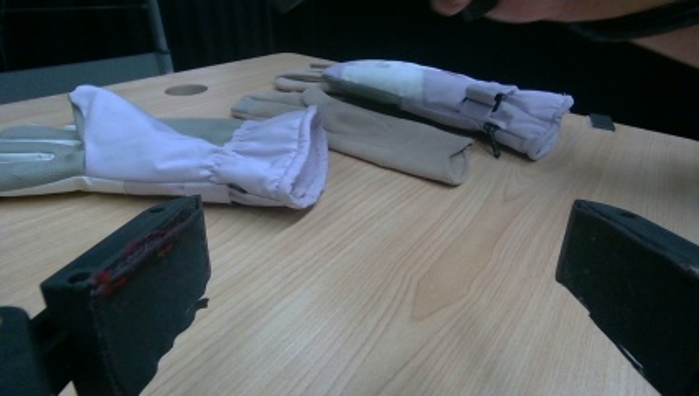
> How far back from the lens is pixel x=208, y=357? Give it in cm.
14.2
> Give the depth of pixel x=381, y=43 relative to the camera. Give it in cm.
61.8
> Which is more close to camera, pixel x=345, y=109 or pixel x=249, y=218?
pixel x=249, y=218
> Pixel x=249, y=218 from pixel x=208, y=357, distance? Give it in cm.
9.4
